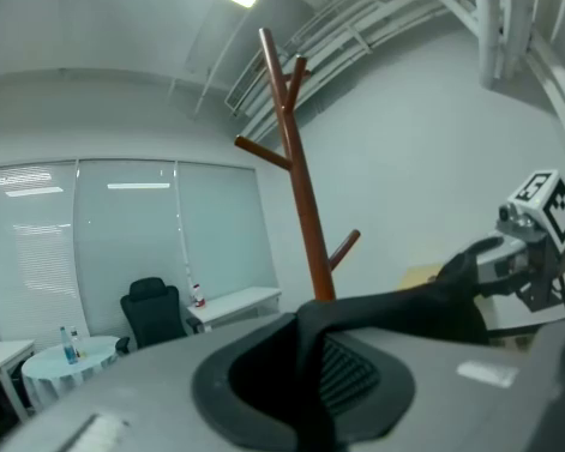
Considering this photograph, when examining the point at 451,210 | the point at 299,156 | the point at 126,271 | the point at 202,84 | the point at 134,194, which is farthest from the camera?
the point at 202,84

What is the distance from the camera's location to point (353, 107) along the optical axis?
5.842 ft

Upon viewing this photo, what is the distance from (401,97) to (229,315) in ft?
8.57

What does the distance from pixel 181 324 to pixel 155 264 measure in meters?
0.65

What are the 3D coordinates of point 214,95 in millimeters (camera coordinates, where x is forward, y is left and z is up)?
(2320, 1053, 1975)

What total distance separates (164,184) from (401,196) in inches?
97.05

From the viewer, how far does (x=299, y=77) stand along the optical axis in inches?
9.82

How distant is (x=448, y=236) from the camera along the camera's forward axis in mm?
1223

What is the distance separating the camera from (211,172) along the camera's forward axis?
2.21m

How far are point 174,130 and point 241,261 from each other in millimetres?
1882

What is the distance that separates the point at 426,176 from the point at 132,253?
9.366 ft

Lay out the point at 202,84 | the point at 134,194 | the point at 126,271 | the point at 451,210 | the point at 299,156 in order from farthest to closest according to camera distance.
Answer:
the point at 202,84, the point at 134,194, the point at 126,271, the point at 451,210, the point at 299,156

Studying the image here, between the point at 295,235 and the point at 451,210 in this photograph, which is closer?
the point at 451,210

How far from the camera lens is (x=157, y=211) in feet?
5.63

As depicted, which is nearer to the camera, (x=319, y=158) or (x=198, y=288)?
(x=198, y=288)

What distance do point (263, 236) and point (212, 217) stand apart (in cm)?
74.6

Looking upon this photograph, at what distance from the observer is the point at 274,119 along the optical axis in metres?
2.14

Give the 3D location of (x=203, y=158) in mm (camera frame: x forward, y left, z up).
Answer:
(2163, 1021, 862)

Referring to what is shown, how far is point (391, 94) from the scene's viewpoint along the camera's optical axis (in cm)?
145.5

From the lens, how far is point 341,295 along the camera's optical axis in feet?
6.61

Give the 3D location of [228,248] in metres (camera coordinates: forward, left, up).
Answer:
(2.168, 0.663, -0.278)

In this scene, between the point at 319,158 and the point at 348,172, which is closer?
the point at 348,172

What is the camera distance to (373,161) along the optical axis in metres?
1.68
